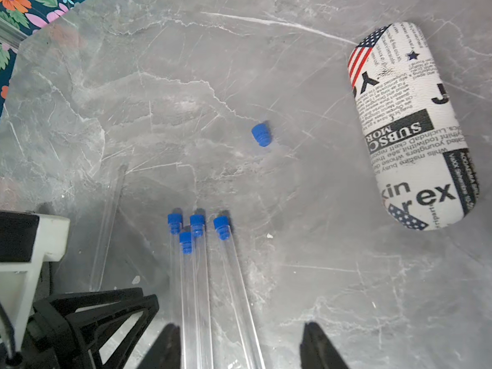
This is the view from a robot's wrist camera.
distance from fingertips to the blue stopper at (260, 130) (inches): 8.6
